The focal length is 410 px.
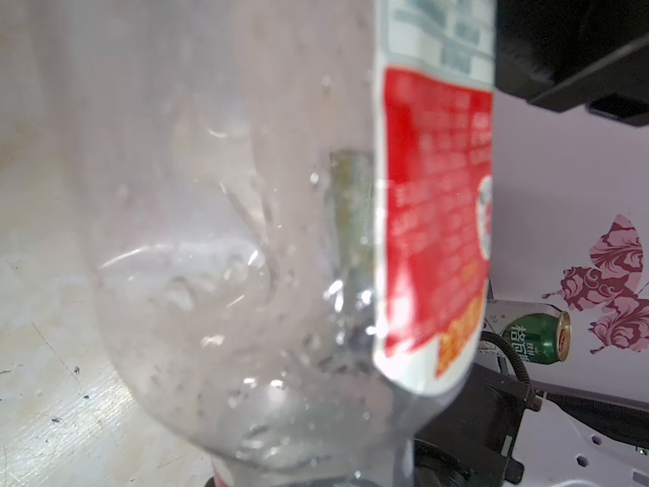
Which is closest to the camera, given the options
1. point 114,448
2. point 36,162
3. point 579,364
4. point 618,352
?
point 36,162

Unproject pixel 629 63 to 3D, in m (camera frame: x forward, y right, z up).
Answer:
(0.070, 0.050, 0.027)

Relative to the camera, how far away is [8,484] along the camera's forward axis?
0.648 ft

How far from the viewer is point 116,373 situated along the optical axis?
0.235m

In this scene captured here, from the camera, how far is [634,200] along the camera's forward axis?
1.493ft

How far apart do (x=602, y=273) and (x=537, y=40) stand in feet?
1.690

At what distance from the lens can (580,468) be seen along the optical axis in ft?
0.781

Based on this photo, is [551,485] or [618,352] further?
[618,352]

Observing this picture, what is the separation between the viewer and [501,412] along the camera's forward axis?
0.906 feet

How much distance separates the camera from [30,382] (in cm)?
20.5

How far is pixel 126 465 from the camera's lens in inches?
9.37

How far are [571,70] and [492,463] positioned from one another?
9.40 inches

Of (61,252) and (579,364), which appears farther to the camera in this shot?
(579,364)

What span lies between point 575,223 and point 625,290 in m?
0.095

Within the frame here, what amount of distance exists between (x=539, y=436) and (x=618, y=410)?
403 mm

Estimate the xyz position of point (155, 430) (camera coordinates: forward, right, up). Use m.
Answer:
(0.251, -0.108, -0.111)

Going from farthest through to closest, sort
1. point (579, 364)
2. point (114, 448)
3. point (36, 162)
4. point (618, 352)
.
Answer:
point (579, 364), point (618, 352), point (114, 448), point (36, 162)

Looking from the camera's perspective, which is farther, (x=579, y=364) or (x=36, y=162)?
(x=579, y=364)

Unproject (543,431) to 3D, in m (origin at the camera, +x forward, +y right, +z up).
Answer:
(0.258, 0.139, -0.113)

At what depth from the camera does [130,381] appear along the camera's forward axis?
23.4 cm

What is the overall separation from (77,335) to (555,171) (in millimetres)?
507

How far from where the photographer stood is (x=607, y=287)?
0.510 metres

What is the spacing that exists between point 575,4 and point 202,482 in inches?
12.08
